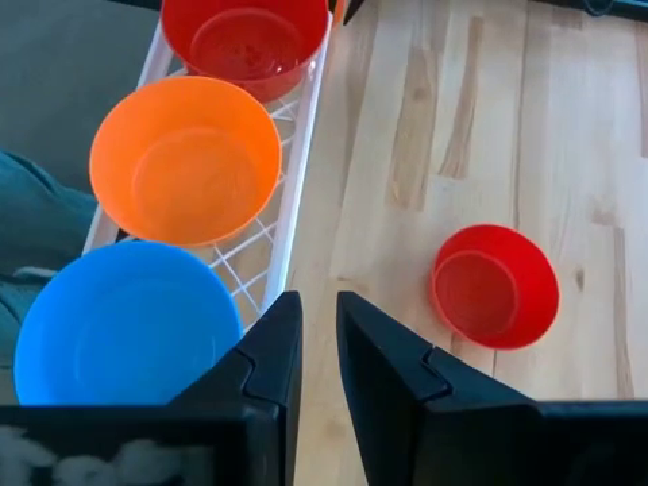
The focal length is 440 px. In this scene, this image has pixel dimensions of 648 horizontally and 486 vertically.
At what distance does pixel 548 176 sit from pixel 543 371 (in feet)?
0.710

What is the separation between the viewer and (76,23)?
1.476 meters

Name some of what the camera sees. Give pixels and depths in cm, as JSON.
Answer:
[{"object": "white lattice tray", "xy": [303, 149], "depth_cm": 32.2}]

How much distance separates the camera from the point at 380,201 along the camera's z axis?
1.591 ft

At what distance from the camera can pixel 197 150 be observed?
0.302m

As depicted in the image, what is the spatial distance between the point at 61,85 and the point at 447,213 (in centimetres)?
143.9

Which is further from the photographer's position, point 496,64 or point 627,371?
point 496,64

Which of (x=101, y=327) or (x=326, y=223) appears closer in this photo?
(x=101, y=327)

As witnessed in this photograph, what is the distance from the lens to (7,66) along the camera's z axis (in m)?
1.395

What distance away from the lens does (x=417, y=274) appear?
0.464 meters

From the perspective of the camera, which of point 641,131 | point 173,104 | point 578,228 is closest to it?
point 173,104

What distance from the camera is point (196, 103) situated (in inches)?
11.51

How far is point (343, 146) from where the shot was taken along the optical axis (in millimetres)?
501

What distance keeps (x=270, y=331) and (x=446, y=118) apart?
49.6cm

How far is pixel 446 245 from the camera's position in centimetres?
43.2

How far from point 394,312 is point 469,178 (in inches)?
6.95

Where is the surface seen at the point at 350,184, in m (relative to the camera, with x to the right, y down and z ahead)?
(0.028, -0.065, 0.487)

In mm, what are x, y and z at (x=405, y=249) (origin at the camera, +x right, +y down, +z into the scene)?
(85, 6, 471)
